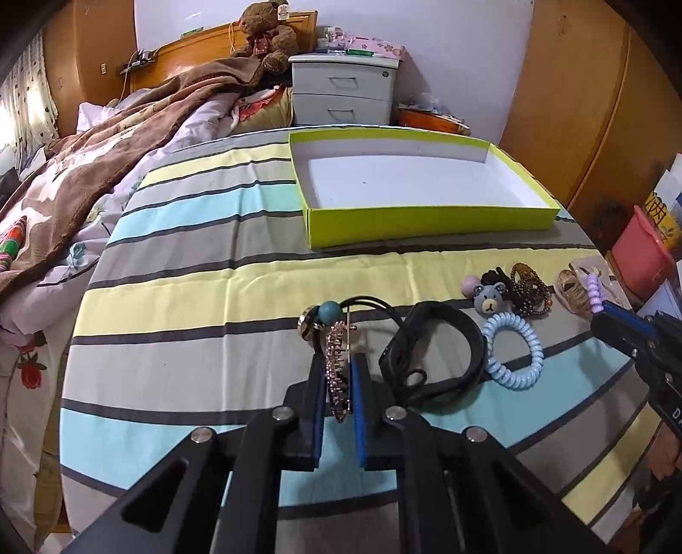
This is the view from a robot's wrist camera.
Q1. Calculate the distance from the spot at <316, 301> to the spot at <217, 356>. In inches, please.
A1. 2.6 in

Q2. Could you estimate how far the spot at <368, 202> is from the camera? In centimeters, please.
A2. 22.1 cm

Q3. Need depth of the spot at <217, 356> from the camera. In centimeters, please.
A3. 13.1 cm

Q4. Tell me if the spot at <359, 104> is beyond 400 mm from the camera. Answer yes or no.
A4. Yes

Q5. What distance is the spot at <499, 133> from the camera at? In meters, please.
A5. 1.115 m

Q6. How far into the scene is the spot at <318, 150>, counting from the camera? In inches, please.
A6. 10.5 in

